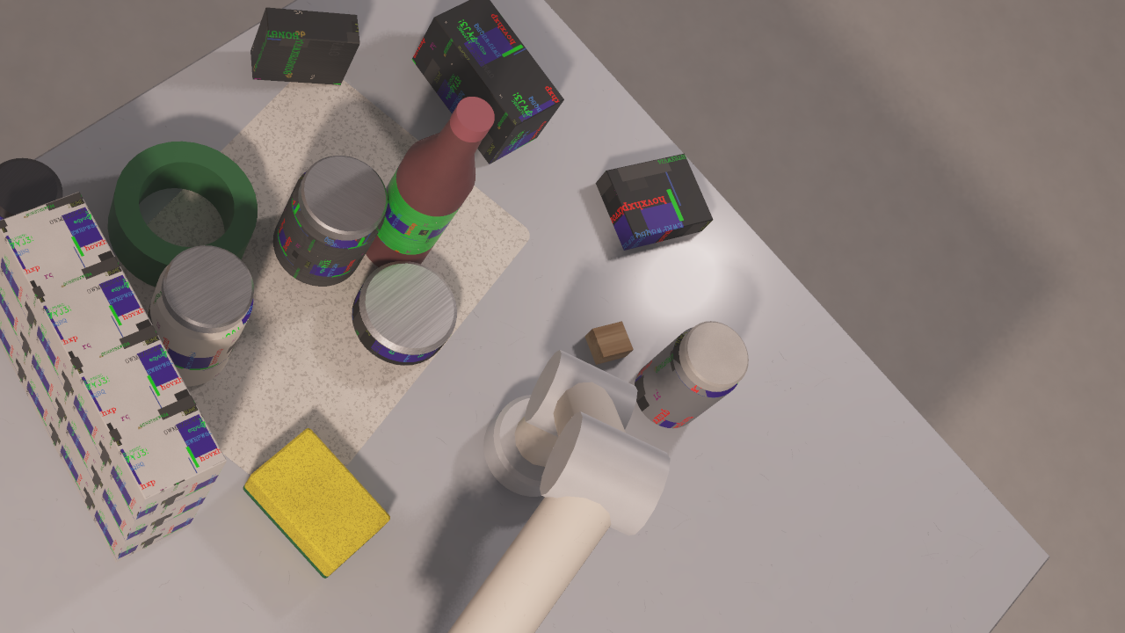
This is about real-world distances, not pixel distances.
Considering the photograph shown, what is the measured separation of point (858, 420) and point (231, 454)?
58.8cm

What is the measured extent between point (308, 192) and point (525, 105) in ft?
0.784

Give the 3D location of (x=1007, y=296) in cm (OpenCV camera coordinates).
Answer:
(80.6, -3.6, 286.2)

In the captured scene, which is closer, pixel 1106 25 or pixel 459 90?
pixel 459 90

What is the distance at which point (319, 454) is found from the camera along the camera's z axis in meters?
1.248

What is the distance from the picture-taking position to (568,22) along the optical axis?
274.1 centimetres

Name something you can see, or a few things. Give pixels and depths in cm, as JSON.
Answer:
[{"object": "bottle", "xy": [431, 185], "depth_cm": 124.0}, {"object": "box", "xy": [304, 46], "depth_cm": 135.2}]

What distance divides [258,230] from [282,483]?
23.4 cm

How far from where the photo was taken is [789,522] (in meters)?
1.418

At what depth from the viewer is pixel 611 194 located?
146.0 centimetres

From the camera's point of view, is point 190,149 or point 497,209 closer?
point 190,149

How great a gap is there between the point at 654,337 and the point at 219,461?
0.493 m

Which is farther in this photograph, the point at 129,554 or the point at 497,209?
the point at 497,209

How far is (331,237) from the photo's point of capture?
1.257 meters

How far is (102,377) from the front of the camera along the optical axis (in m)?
1.065

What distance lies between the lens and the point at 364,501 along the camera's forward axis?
1246 mm

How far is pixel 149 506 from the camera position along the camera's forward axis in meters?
1.075

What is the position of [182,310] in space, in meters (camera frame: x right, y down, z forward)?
(-0.278, -0.004, 1.153)
